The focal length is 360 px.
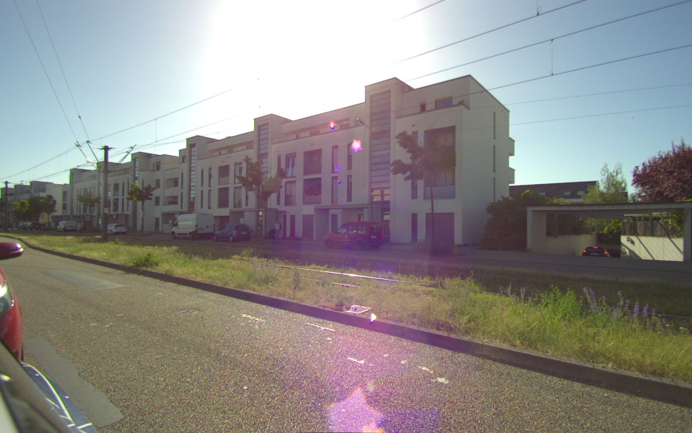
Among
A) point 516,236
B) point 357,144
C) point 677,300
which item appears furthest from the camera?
point 357,144

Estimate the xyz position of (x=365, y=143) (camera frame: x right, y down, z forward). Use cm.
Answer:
(216, -601, 3090)

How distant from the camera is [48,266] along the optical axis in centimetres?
1214

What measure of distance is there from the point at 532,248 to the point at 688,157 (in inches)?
450

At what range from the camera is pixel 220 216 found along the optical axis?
45.1m

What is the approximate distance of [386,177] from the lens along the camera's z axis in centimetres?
3311

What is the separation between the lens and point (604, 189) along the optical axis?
50.1 metres

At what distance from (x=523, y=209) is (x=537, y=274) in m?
13.0

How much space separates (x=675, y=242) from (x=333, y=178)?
79.5 ft

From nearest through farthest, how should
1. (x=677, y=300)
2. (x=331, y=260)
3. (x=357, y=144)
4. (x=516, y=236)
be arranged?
(x=677, y=300)
(x=331, y=260)
(x=516, y=236)
(x=357, y=144)

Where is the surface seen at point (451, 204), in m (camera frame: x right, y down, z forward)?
(8.01, -0.75, 25.94)

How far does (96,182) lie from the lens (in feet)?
237

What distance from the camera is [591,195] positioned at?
49.9 m

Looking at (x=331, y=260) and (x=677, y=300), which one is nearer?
(x=677, y=300)

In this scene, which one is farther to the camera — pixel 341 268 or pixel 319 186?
pixel 319 186

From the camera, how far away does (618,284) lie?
29.6 ft

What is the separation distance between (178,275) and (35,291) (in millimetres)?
2808

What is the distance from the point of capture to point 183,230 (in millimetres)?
35018

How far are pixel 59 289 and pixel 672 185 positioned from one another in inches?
1204

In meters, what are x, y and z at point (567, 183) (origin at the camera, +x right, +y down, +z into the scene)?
(41.86, -5.78, 66.52)

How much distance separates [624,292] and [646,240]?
21.4m

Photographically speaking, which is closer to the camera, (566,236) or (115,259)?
(115,259)

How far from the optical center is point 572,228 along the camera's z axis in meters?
26.4
